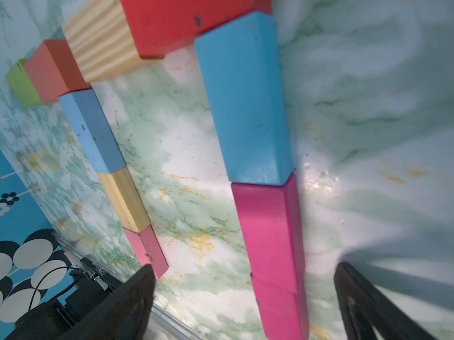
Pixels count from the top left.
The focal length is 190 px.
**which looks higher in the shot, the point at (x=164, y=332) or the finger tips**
the finger tips

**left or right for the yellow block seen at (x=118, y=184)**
left

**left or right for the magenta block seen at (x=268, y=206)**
right

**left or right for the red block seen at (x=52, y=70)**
left

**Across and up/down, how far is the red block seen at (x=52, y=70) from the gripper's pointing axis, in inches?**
5.0 inches left, 3.3 inches up

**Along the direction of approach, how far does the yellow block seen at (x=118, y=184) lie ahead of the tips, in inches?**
2.8 inches

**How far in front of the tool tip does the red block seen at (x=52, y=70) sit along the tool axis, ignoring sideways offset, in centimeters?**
7.7 centimeters

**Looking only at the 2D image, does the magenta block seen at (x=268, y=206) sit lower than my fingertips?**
no

